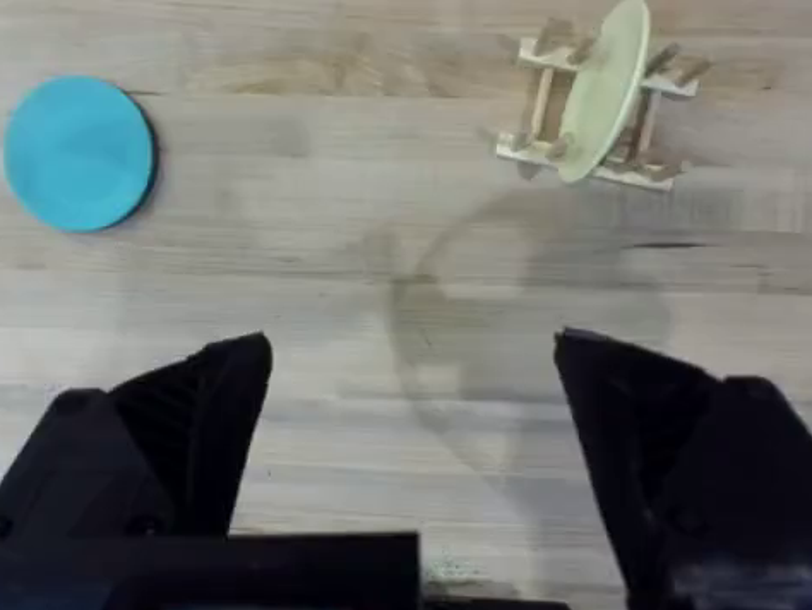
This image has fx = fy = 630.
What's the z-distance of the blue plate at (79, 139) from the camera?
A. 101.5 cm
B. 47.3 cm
B
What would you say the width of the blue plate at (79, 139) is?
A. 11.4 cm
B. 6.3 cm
A
